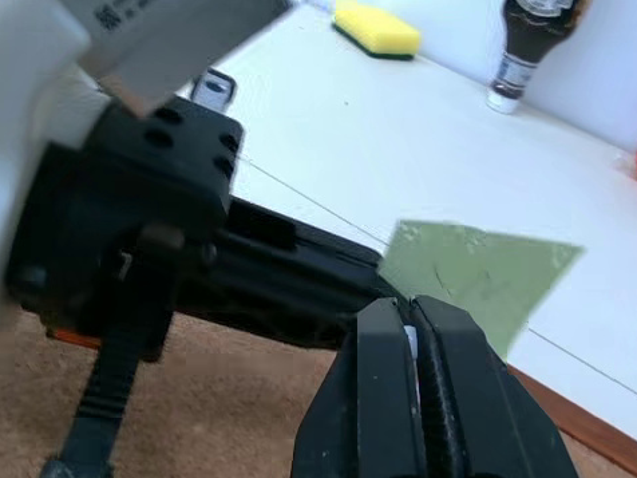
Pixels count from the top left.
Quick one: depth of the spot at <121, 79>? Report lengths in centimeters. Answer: About 9.7 centimeters from the camera.
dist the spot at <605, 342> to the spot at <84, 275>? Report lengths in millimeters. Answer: Estimated: 274 millimeters.
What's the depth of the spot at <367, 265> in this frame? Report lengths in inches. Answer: Estimated at 5.8 inches.
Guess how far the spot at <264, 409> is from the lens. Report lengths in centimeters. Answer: 19.0 centimeters or so.
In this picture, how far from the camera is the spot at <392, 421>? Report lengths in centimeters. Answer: It's roughly 6.2 centimeters from the lens.
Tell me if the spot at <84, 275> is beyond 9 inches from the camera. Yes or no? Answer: no
